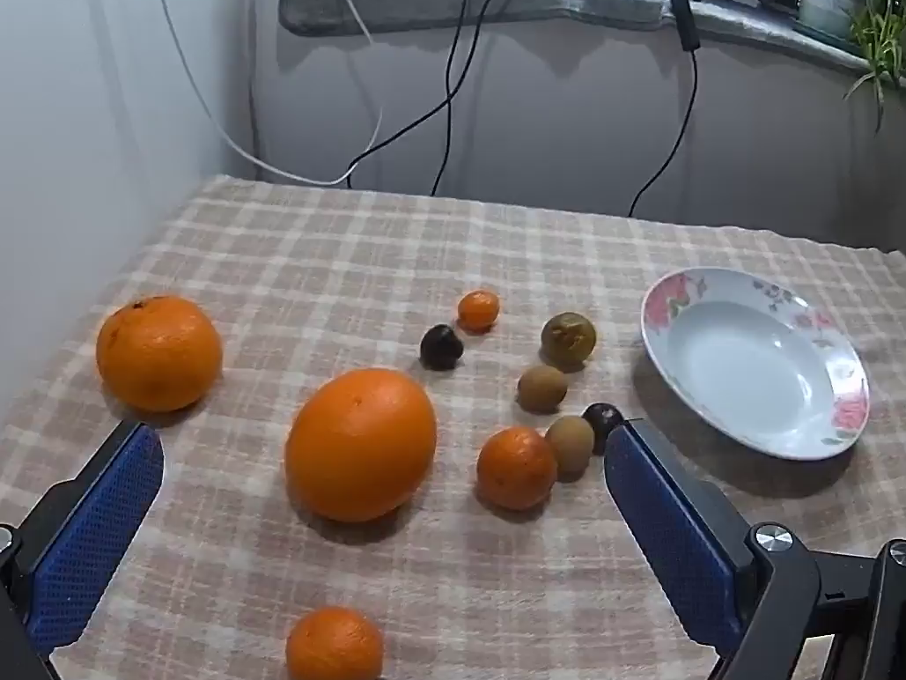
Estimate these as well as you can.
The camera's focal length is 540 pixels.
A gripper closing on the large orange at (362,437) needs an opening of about 6.2 centimetres.
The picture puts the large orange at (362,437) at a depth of 21.5 centimetres.
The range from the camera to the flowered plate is 31.0 centimetres.
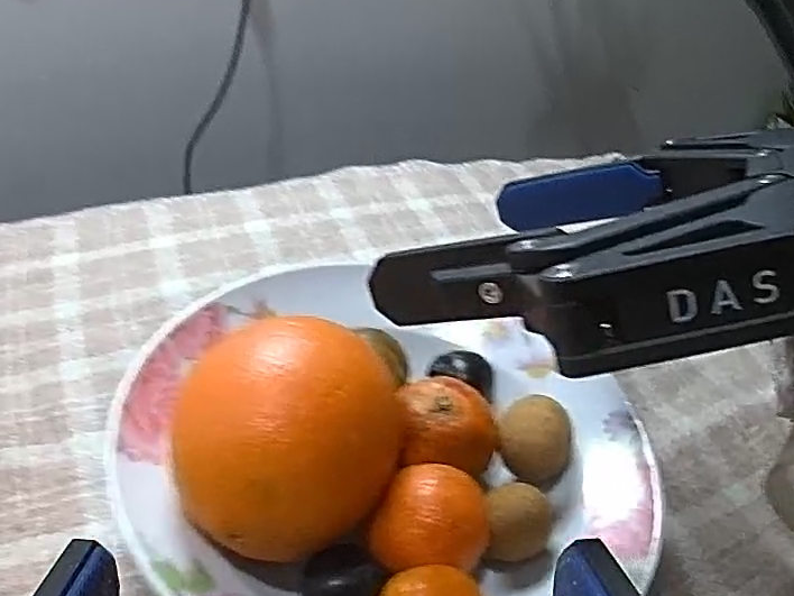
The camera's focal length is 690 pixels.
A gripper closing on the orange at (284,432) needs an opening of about 6.4 centimetres.
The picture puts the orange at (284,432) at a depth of 17.3 centimetres.
